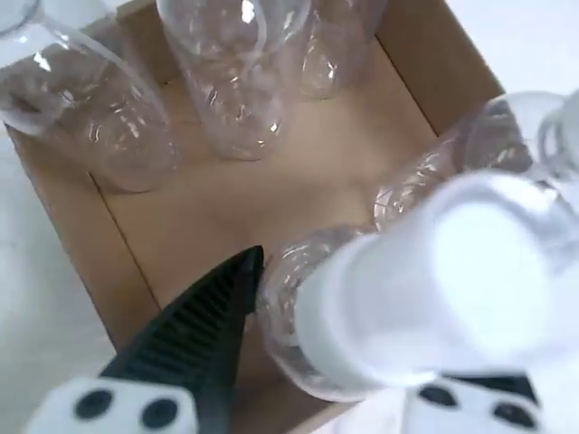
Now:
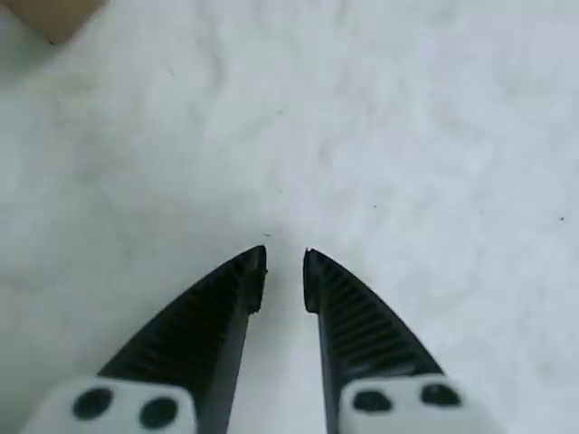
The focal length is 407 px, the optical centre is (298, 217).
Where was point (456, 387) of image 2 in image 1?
on the gripper
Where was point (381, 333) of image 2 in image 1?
on the gripper
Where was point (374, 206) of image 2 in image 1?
out of view
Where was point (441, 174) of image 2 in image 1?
out of view
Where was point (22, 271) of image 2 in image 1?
out of view
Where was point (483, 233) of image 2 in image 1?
out of view
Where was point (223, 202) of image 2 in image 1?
out of view
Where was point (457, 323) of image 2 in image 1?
out of view
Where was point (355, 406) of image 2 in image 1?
on the gripper
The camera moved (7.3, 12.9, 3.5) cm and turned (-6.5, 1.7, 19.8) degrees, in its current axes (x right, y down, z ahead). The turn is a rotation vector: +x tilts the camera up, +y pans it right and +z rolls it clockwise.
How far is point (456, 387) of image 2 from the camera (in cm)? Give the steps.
Same point in image 1: it moves with the camera, so can't triangulate
Depth ≈ 7.9 cm
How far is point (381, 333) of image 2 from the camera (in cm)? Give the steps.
Same point in image 1: it moves with the camera, so can't triangulate
Depth ≈ 9.8 cm
